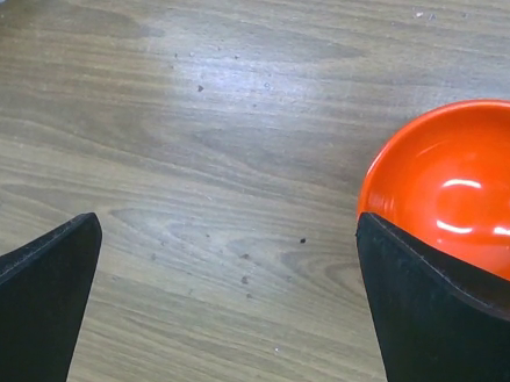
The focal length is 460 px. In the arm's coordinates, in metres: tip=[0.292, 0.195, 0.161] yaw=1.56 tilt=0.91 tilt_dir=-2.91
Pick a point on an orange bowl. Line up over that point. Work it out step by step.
Orange bowl: at (495, 182)
Going straight down, the gripper lands at: (301, 196)
Gap right in the picture ≈ 0.105 m
Gap up in the picture ≈ 0.009 m
Picture right, in the arm's axes = (cos(yaw), sin(yaw)) = (cos(1.56), sin(1.56)) = (0.011, 1.000)
Picture up, in the arm's axes = (-sin(yaw), cos(yaw)) = (-1.000, 0.011)
Move = gap right × picture right + gap up × picture up = 0.105 × (0.011, 1.000) + 0.009 × (-1.000, 0.011) = (-0.008, 0.105) m
New position = tip + move = (0.292, 0.195) + (-0.008, 0.105) = (0.284, 0.300) m
Length of the move = √((-0.008)² + 0.105²) = 0.105 m
Lined up to begin with (within 0.02 m)? 0.105 ≥ 0.02, so no
